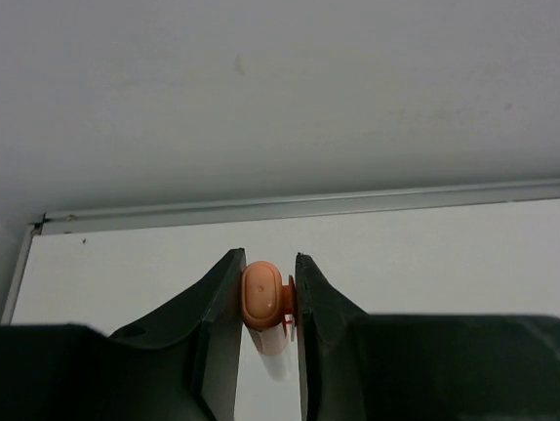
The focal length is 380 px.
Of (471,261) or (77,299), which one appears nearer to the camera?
(77,299)

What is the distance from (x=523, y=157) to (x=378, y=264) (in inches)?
13.47

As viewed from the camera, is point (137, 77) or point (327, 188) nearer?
point (137, 77)

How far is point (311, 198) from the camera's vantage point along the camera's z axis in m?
0.615

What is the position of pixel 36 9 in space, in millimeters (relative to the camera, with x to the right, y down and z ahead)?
(-235, -194, 371)

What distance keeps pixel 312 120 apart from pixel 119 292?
0.337 metres

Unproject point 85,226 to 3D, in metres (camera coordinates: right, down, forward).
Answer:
(-0.280, 0.023, 0.550)

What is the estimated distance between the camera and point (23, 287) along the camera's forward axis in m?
0.476

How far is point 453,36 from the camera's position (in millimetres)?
452

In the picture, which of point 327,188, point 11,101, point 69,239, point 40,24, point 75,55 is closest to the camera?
point 40,24

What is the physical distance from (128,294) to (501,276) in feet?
1.678

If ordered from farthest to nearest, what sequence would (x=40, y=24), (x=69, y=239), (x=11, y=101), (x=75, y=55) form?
1. (x=69, y=239)
2. (x=11, y=101)
3. (x=75, y=55)
4. (x=40, y=24)

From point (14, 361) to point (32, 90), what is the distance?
0.500 metres

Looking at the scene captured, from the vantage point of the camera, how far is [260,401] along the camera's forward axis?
0.421 meters

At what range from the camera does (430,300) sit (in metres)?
0.508

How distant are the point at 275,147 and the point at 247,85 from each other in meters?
0.110

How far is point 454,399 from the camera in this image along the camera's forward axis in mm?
29

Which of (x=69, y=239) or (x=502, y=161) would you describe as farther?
(x=502, y=161)

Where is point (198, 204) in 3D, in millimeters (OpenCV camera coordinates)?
(-126, -9, 593)

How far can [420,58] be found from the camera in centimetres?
47.0

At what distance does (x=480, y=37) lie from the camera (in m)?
0.458

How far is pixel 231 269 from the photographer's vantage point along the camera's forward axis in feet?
0.403

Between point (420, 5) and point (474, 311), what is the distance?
38.5 cm
